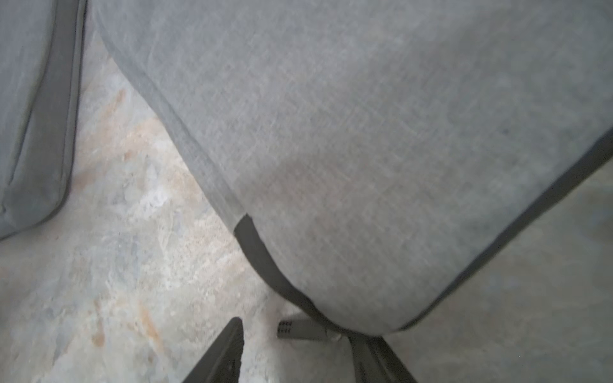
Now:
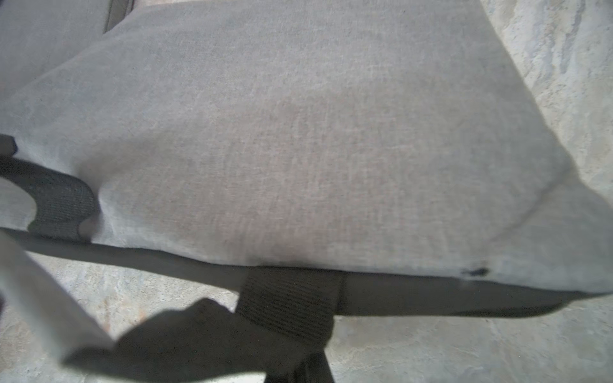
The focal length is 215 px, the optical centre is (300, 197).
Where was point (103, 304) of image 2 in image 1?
[93, 307]
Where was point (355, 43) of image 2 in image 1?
out of view
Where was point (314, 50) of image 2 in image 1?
out of view
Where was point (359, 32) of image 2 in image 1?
out of view
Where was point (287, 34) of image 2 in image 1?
out of view
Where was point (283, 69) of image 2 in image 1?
out of view
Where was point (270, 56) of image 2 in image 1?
out of view
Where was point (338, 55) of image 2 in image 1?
out of view
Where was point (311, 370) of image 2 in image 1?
on the gripper
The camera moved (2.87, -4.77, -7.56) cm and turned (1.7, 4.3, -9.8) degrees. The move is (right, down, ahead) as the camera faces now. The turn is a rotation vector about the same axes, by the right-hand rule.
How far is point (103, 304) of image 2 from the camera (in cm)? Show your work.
Match in image 1: (93, 307)
Lens distortion: small, but non-square pixels can throw off triangulation
Depth ≈ 21.3 cm
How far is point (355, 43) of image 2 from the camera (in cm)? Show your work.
Match in image 1: out of view, so can't triangulate
Depth ≈ 13.0 cm
